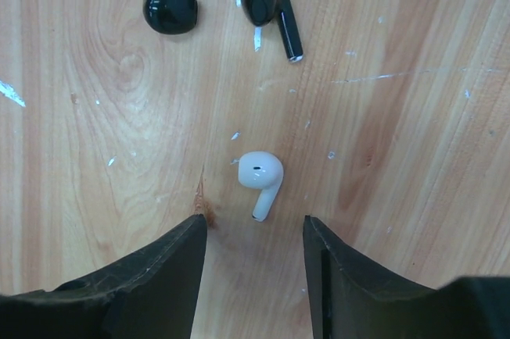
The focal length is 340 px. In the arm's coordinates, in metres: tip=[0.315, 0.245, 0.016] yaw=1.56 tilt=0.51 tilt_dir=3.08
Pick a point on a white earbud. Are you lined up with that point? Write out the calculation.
White earbud: at (260, 167)
Going straight down, the gripper lands at: (252, 223)
Offset right in the image ~ 0.005 m
Offset up in the image ~ 0.028 m
Image right, in the arm's axes = (cos(yaw), sin(yaw)) = (cos(1.56), sin(1.56)) = (0.011, 1.000)
Image up, in the arm's axes = (-sin(yaw), cos(yaw)) = (-1.000, 0.011)
Move = offset right * image right + offset up * image up = 0.005 * (0.011, 1.000) + 0.028 * (-1.000, 0.011) = (-0.028, 0.005) m
Target = tip + move = (0.315, 0.245) + (-0.028, 0.005) = (0.287, 0.250) m
Length of the move = sqrt((-0.028)**2 + 0.005**2) = 0.028 m
Lined up (within 0.02 m)? 0.028 >= 0.02, so no
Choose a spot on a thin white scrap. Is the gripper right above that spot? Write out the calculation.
Thin white scrap: at (5, 87)
Going straight down, the gripper lands at: (252, 223)
Offset right in the image ~ -0.097 m
Offset up in the image ~ 0.061 m
Image right, in the arm's axes = (cos(yaw), sin(yaw)) = (cos(1.56), sin(1.56)) = (0.011, 1.000)
Image up, in the arm's axes = (-sin(yaw), cos(yaw)) = (-1.000, 0.011)
Move = offset right * image right + offset up * image up = -0.097 * (0.011, 1.000) + 0.061 * (-1.000, 0.011) = (-0.062, -0.096) m
Target = tip + move = (0.315, 0.245) + (-0.062, -0.096) = (0.253, 0.149) m
Length of the move = sqrt((-0.062)**2 + (-0.096)**2) = 0.114 m
Lined up (within 0.02 m)? 0.114 >= 0.02, so no
